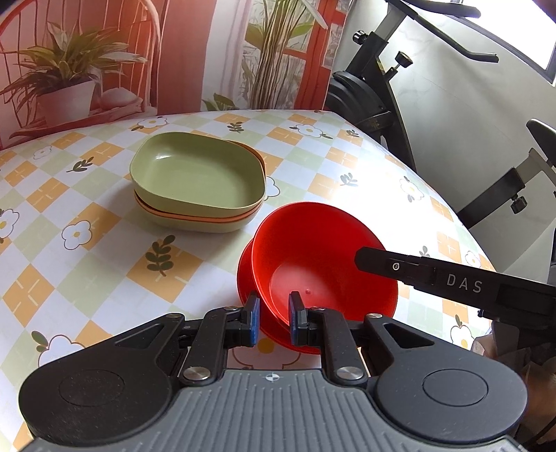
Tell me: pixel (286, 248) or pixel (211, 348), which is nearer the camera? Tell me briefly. Pixel (211, 348), it seems.
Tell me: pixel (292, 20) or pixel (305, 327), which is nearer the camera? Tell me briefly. Pixel (305, 327), it seems.
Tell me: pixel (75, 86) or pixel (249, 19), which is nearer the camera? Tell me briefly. Pixel (75, 86), it seems.
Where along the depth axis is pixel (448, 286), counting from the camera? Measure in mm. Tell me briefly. Looks like 115 millimeters.
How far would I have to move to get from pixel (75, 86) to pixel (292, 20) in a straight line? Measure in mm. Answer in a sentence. That's roughly 552 millimeters.
